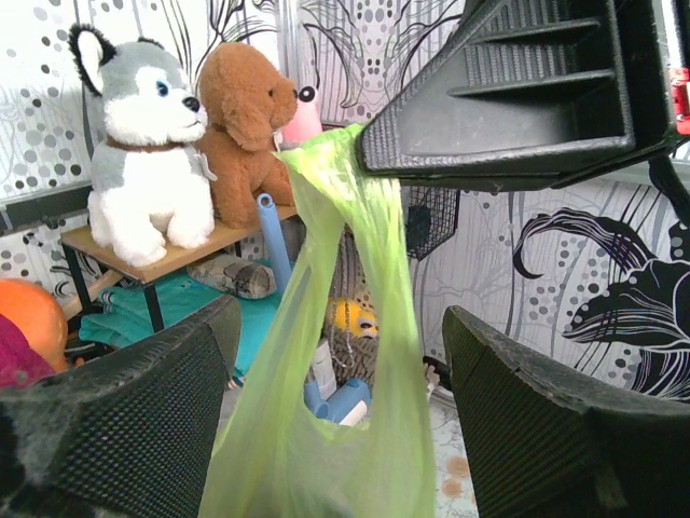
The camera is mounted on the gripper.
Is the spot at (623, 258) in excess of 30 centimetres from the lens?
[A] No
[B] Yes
[B] Yes
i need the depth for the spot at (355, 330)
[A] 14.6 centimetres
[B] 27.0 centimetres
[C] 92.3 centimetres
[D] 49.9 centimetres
[C] 92.3 centimetres
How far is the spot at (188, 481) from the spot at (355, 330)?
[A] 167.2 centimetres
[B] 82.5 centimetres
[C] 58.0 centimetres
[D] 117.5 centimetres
[B] 82.5 centimetres
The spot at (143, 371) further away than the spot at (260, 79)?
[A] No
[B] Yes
[A] No
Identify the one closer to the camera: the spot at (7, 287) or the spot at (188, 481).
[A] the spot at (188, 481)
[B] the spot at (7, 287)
[A] the spot at (188, 481)
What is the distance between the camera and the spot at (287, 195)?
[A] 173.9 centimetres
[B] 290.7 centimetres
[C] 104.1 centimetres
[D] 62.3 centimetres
[D] 62.3 centimetres
